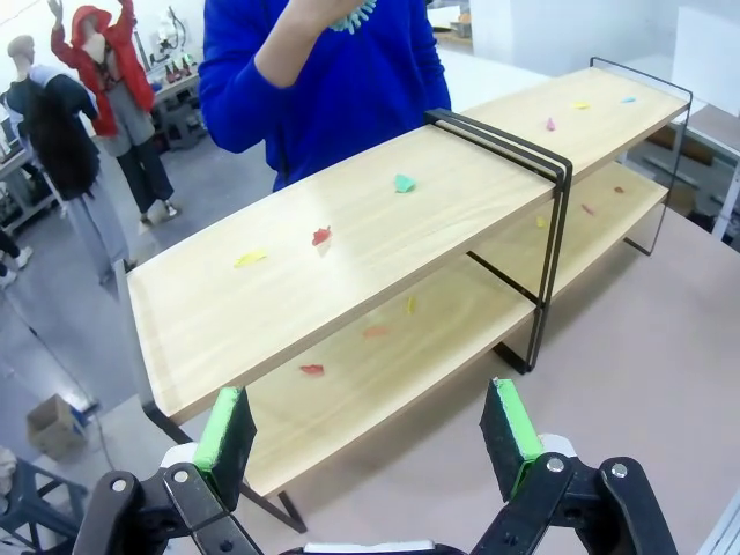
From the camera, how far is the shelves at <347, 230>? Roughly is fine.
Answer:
369 mm
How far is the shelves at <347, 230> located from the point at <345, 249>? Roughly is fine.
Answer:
26 mm
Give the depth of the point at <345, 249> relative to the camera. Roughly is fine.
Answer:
351 mm
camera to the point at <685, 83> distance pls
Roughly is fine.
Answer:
1436 mm
